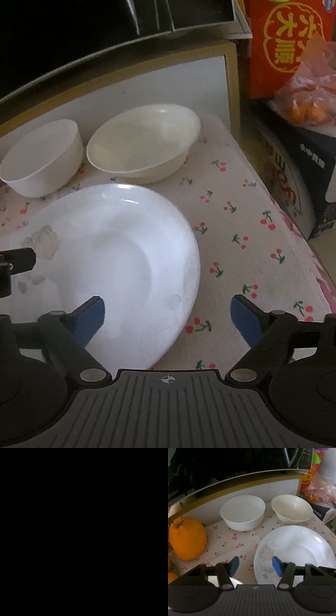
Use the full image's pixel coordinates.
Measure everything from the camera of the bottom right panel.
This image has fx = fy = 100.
In this picture, how far from the camera is the white plate at pixel (298, 550)? Report lengths in centimeters. Return JSON.
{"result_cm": 20}

Which one is farther, camera-wise: the microwave at pixel (217, 467) or the cherry-print tabletop at pixel (235, 541)? Return JSON.
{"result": "cherry-print tabletop"}

The cream bowl at pixel (291, 510) or the large orange citrus fruit at pixel (187, 538): which one is farther away from the camera? Return JSON.
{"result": "cream bowl"}

What is the distance between the cream bowl at pixel (291, 510) and the cherry-print tabletop at pixel (235, 541), measured point to point? Report lengths in centimeters. Return JSON.
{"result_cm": 20}

How far away does the surface at (275, 490) sit from the point where this was shot? Report lengths in centimeters. Return JSON.
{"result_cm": 32}

Determine the distance from the microwave at pixel (217, 467) to the white plate at pixel (298, 550). Report lengths in centimeters. Return JSON.
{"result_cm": 26}

